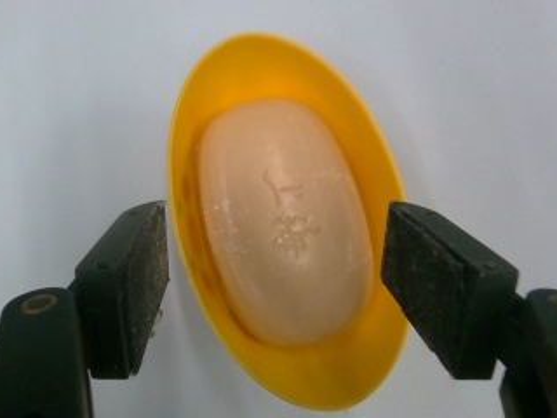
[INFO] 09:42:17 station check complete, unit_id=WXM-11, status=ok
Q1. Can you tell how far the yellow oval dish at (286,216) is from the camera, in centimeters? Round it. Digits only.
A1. 12

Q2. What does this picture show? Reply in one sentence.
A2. A smooth, pale peach oval object that looks like a bar of soap sits in a yellow oval dish between two black gripper fingers.

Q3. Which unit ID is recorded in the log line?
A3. The unit ID is WXM-11.

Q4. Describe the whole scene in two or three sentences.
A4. A yellow oval dish rests on a plain, pale surface and holds a peach-coloured rounded object with a worn mark on top, probably a bar of soap. Two dark gripper fingers reach in from the left and right, one on each side of the dish.

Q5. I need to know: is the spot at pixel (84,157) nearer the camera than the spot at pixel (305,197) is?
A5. No.

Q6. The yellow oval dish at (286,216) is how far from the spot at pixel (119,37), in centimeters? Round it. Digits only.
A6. 15

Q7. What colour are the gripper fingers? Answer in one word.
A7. Black

